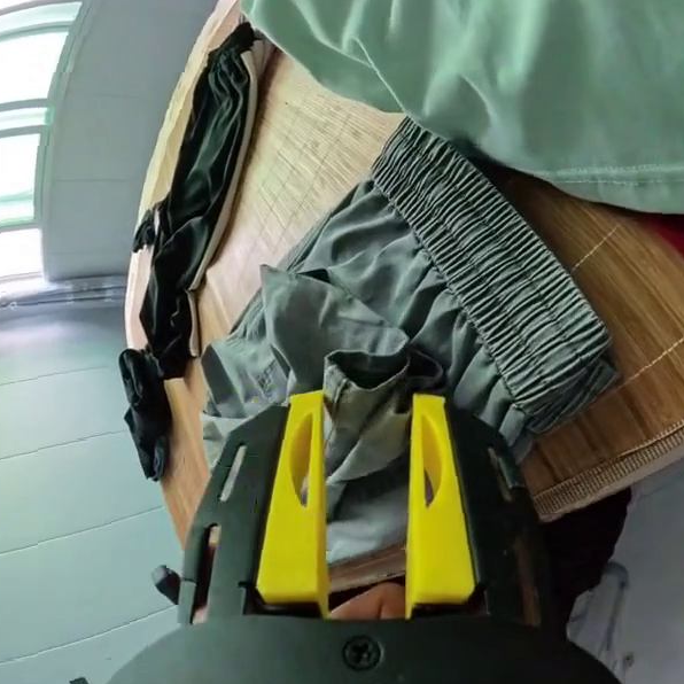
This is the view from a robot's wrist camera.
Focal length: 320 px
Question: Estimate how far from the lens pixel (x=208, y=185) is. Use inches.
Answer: 24.0in, roughly.

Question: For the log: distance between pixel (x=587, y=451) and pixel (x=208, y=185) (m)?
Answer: It's about 0.739m.

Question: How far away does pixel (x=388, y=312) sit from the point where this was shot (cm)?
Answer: 24.3cm or so.

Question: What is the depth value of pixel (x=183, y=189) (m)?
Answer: Looks like 0.660m.

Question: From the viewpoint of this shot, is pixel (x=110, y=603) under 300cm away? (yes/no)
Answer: yes

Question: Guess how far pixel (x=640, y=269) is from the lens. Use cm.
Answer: The camera is 14.0cm from pixel (x=640, y=269).

